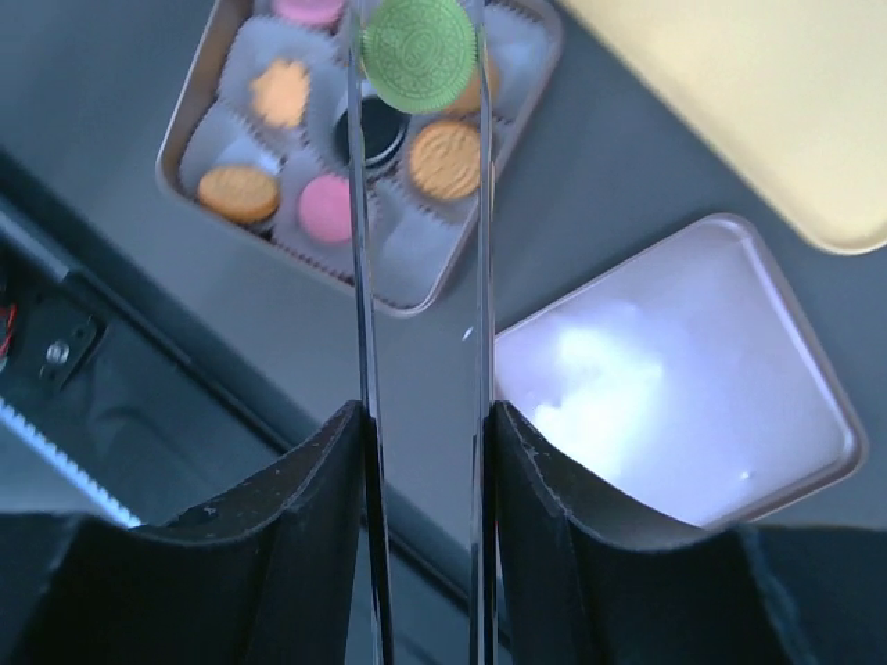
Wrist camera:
What translation vector, in cm, points from the camera to the pink cookie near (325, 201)? Axes: x right, y down, z forward.
=> (-7.4, -8.4, 33.7)
